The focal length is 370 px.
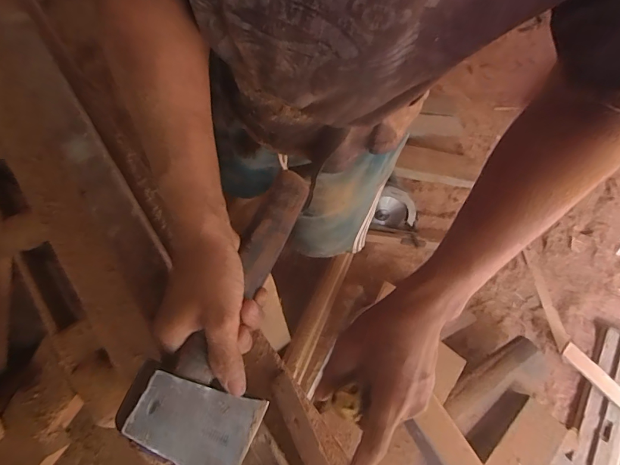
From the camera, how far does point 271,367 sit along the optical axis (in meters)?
0.431

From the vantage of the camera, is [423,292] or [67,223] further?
[67,223]

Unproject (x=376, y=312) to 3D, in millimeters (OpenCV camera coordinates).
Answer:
(59, 72, 360)

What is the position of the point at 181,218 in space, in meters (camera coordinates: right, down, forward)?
(-0.104, -0.012, 0.283)

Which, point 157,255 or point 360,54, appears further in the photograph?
point 157,255

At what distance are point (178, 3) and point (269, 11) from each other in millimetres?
104

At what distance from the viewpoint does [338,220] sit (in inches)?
28.49

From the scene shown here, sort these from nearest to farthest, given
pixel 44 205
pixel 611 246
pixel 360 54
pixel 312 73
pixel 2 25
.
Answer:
pixel 360 54 → pixel 312 73 → pixel 44 205 → pixel 2 25 → pixel 611 246

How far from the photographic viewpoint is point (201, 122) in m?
0.301

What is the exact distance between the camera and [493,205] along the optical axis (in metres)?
0.351

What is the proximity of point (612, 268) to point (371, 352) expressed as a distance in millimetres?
1404

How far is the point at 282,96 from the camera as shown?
0.325m

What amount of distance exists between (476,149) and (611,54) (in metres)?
1.427

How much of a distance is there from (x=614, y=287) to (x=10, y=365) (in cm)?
178.8

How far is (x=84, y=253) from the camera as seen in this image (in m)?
0.452

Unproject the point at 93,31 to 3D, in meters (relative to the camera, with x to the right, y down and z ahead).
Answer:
(-1.043, -0.972, 1.567)

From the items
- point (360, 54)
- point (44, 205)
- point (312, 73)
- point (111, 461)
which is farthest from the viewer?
point (111, 461)

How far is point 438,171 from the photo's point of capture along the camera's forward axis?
147.3cm

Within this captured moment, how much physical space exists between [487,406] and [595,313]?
0.566 meters

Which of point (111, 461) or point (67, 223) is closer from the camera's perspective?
point (67, 223)

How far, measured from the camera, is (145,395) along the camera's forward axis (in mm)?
264

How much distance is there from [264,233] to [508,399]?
959 millimetres

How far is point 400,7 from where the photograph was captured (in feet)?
0.702
